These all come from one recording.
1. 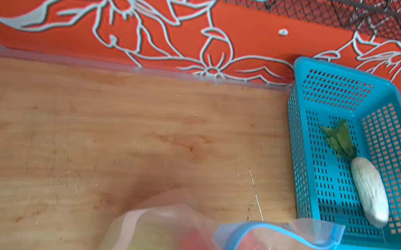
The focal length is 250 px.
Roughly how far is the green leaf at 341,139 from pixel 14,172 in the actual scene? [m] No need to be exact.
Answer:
0.61
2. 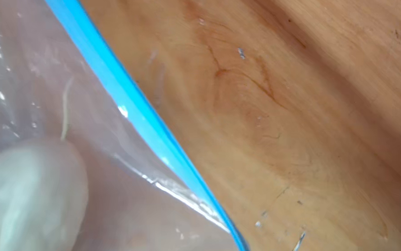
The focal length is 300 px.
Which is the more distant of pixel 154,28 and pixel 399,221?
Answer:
pixel 154,28
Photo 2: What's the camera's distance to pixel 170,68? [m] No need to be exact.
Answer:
0.23
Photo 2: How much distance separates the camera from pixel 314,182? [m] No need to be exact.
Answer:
0.19
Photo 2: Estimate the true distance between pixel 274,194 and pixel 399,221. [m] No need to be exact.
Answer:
0.08
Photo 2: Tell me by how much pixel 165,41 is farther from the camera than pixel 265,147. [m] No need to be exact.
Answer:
0.03
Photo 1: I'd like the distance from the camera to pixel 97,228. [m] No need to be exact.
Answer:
0.40
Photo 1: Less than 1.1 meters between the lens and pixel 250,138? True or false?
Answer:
True
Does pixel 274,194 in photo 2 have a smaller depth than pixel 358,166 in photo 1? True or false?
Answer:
True
